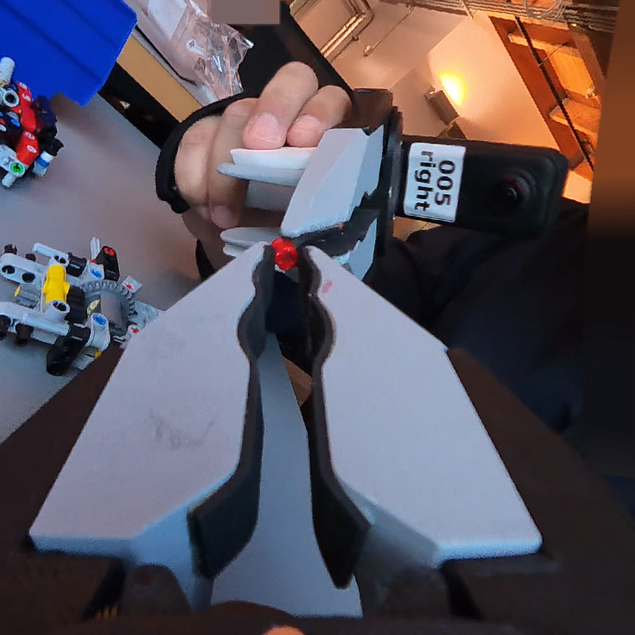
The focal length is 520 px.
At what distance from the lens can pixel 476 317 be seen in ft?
1.23

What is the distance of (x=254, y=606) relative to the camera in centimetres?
20.2

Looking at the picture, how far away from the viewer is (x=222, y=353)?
93 millimetres

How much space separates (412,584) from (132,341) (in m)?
0.06

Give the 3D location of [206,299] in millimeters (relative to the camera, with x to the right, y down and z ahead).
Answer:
(-23, -4, 107)

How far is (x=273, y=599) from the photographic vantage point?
0.709ft

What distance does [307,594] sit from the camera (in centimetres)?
23.8

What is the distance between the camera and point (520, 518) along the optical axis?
0.07 m

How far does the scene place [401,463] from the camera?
0.249 feet

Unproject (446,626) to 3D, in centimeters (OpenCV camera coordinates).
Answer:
(1.3, 3.1, 5.4)

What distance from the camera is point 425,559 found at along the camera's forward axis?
6.5 cm

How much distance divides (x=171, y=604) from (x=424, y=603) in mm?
28
